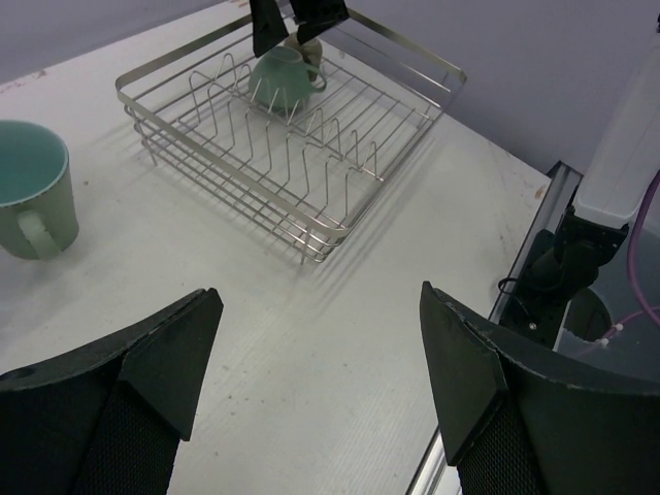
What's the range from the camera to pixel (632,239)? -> 17.5 in
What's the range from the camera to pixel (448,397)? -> 4.5 in
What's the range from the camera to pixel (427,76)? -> 30.4 in
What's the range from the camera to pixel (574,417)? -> 2.4 in
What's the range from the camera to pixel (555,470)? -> 2.7 in
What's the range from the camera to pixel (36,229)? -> 13.1 in
